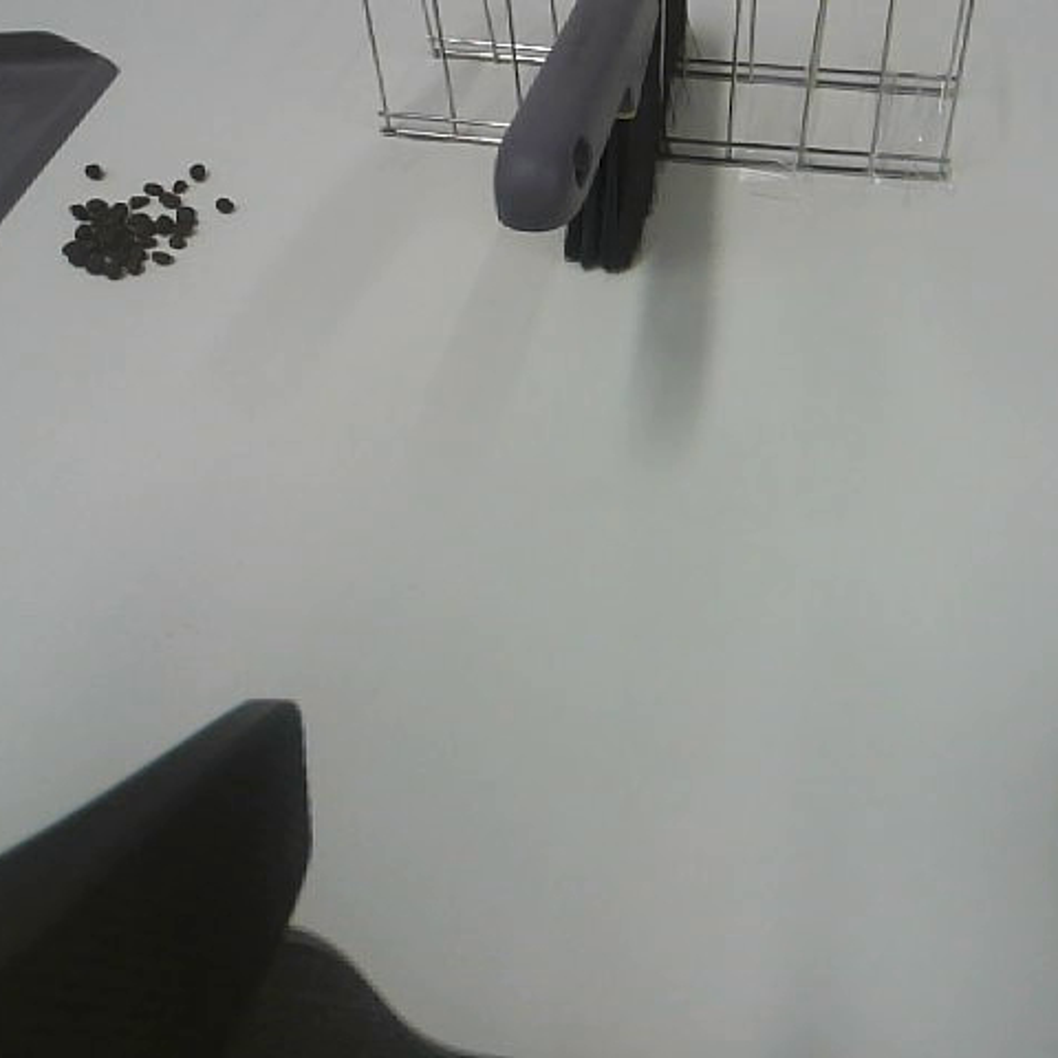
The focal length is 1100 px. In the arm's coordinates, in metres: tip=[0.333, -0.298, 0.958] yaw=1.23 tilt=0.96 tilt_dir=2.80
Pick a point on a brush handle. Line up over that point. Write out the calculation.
Brush handle: pixel (594, 71)
Spot straight below the gripper: below the picture
Gap right in the picture ≈ -0.029 m
Gap up in the picture ≈ 0.297 m
Picture right, in the arm's axes = (cos(yaw), sin(yaw)) = (cos(1.23), sin(1.23)) = (0.334, 0.942)
Picture up, in the arm's axes = (-sin(yaw), cos(yaw)) = (-0.942, 0.334)
Move = gap right · picture right + gap up · picture up = -0.029 · (0.334, 0.942) + 0.297 · (-0.942, 0.334) = (-0.289, 0.072) m
Target = tip + move = (0.333, -0.298) + (-0.289, 0.072) = (0.044, -0.226) m
Length of the move = √((-0.289)² + 0.072²) = 0.298 m
Already lined up (within 0.02 m)? 0.298 ≥ 0.02, so no
